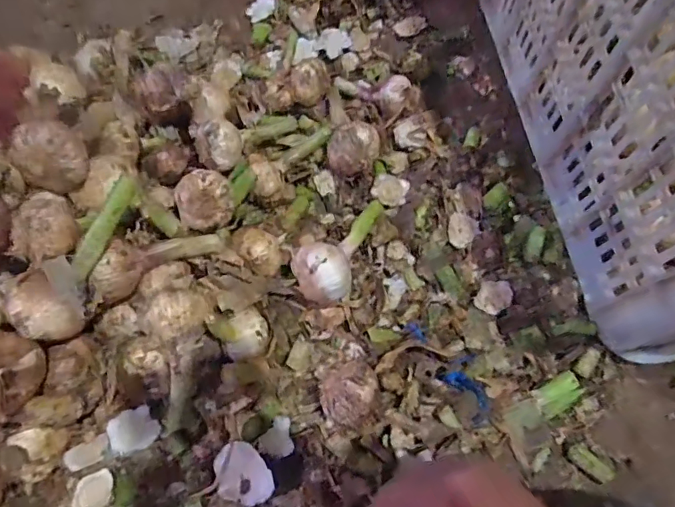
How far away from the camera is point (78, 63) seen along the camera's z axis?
1.641 feet

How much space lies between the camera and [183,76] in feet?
1.687

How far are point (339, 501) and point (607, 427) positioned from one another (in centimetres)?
25.6

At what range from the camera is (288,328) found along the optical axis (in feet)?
1.477

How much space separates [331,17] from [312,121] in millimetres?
154

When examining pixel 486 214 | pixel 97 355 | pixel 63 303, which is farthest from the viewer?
pixel 486 214

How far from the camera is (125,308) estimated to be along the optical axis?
404 millimetres

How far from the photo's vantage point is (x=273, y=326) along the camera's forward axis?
44.4cm

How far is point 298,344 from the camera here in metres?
0.425

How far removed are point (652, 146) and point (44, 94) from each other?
0.545 meters

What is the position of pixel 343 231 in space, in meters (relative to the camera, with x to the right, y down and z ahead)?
(0.006, -0.022, 0.470)

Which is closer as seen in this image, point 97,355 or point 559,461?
point 97,355

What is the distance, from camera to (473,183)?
0.513 meters

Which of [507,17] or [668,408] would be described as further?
[507,17]

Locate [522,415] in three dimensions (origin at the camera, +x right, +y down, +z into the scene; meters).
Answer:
(0.172, 0.151, 0.435)

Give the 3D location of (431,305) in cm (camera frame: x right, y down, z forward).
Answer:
(9.5, 5.2, 47.3)

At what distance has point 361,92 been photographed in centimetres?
55.4

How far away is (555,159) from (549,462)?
0.302m

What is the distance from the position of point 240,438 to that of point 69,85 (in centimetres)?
39.8

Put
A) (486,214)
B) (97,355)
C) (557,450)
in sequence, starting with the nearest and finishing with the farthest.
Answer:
(97,355) < (557,450) < (486,214)

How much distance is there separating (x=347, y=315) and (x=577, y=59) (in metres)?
0.320

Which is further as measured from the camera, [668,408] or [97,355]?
[668,408]

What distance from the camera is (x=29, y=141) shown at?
373 millimetres
